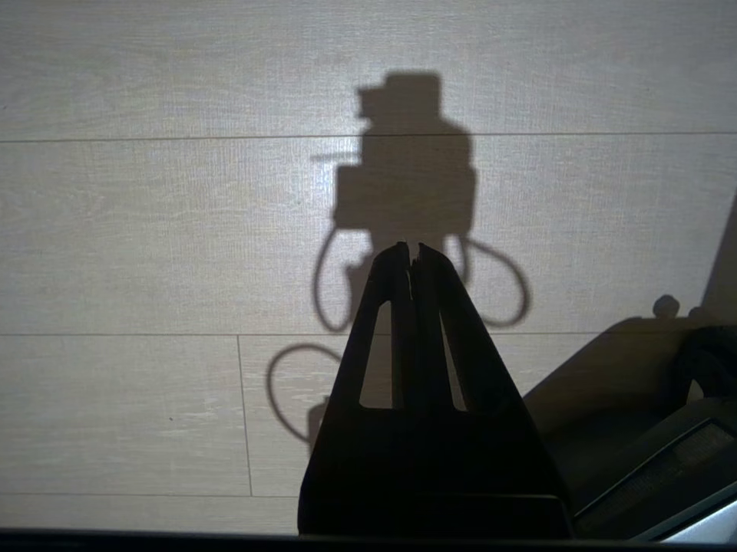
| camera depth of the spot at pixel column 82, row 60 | 457 mm. |
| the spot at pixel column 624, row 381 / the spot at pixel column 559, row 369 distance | 71 mm. |
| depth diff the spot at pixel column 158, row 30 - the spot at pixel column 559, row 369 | -70 mm. |
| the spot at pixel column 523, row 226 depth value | 487 mm. |
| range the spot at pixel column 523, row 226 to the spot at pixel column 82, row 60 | 442 mm. |
